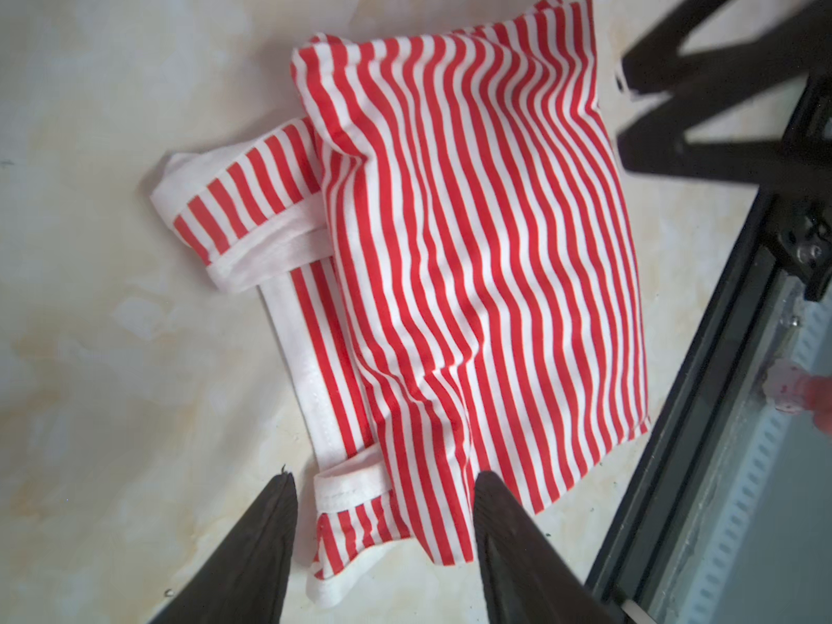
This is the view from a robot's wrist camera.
Give the distance from the end effector fingertips to the strap seen at (351, 486).
Answer: 7.5 centimetres.
